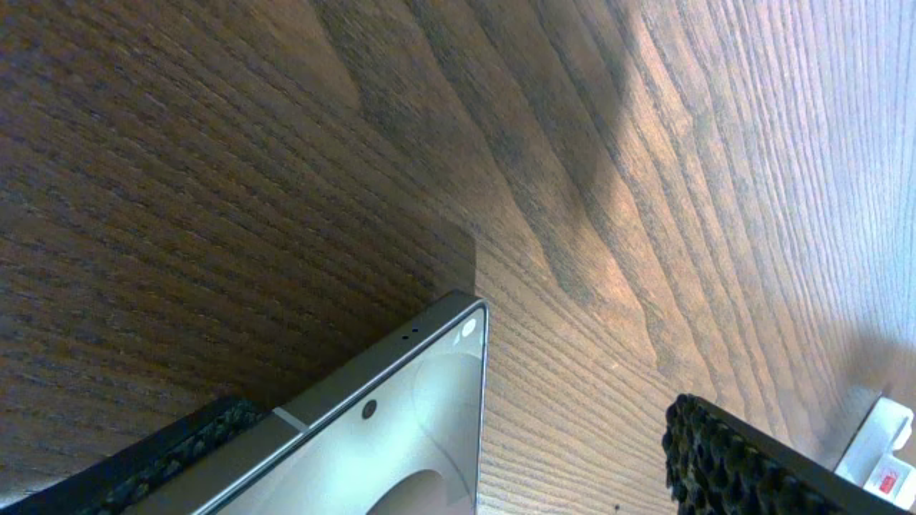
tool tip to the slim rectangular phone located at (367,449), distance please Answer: About 2.0 cm from the slim rectangular phone located at (367,449).
